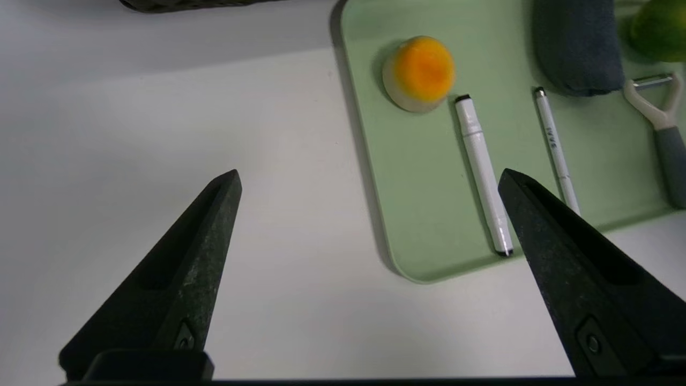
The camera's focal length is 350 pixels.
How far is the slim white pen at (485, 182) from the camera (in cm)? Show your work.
Physical size ~ 15.5 cm
Opposite edges: (461, 96), (507, 256)
Apparent size = sqrt((507 - 461)**2 + (256 - 96)**2) = 166 px
Distance from the camera = focal length * physical size / apparent size = 350 * 15.5 / 166 = 32.7 cm
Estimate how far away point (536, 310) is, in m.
0.334
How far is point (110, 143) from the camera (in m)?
0.279
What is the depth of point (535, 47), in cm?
34.5
